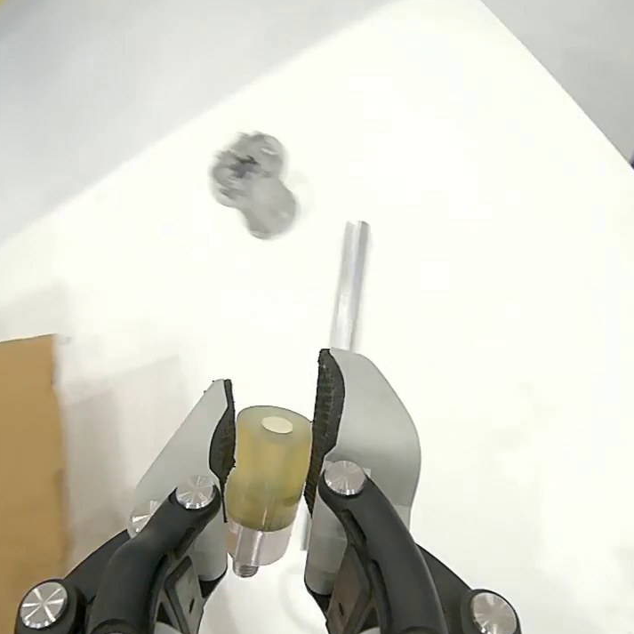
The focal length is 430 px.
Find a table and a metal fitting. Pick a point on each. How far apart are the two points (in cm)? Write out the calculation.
Table: pixel (537, 365), depth ≈ 25.0 cm
Metal fitting: pixel (255, 182), depth ≈ 28.9 cm
Offset in the image plane ≈ 21.2 cm
Depth offset = 28.9 − 25.0 = 3.9 cm
Distance = √(offset in the image plane² + depth offset²) = √(21.2² + 3.9²) = 21.6 cm
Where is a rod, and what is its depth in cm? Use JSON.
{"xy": [350, 284], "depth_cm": 28.8}
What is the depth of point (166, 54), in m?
1.41
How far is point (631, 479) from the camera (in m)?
0.22
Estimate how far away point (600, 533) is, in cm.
22.0
